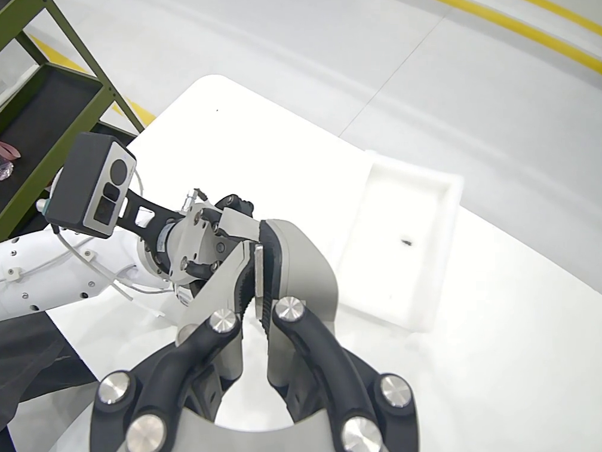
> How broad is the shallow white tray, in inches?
6.0 inches
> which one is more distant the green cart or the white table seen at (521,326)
The green cart
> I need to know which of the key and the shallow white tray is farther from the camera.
The shallow white tray
